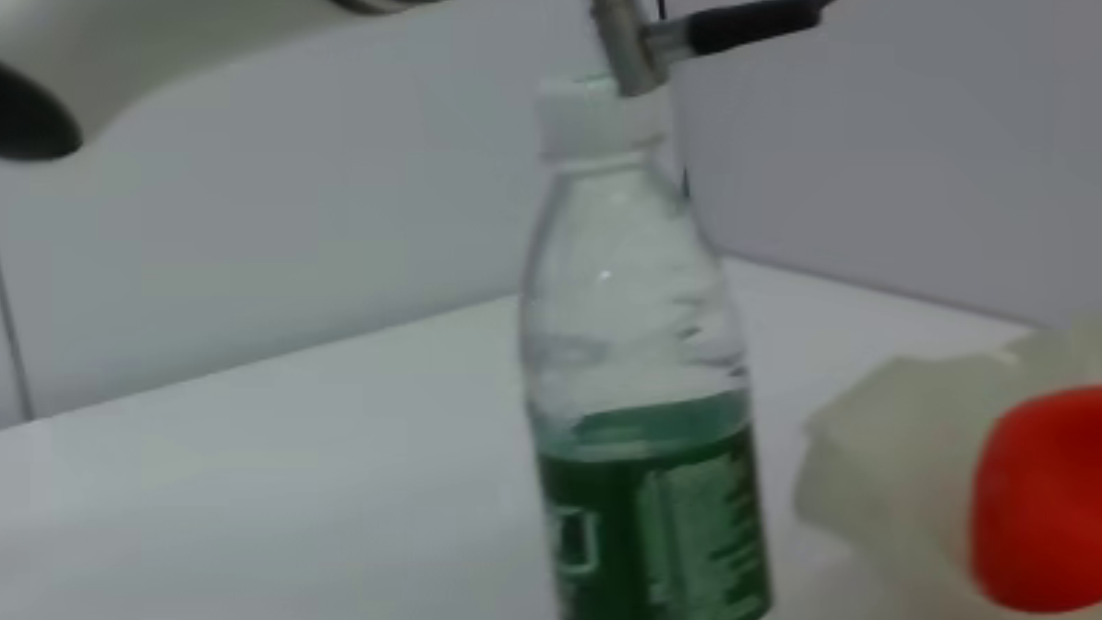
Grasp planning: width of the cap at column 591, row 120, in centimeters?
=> approximately 2.1 centimeters
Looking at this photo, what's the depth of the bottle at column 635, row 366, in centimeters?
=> approximately 43.1 centimeters
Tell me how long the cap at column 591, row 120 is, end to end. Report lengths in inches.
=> approximately 1.3 inches
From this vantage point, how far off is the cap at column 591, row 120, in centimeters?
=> approximately 42.3 centimeters
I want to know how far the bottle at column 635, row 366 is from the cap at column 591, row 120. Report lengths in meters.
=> approximately 0.064 meters
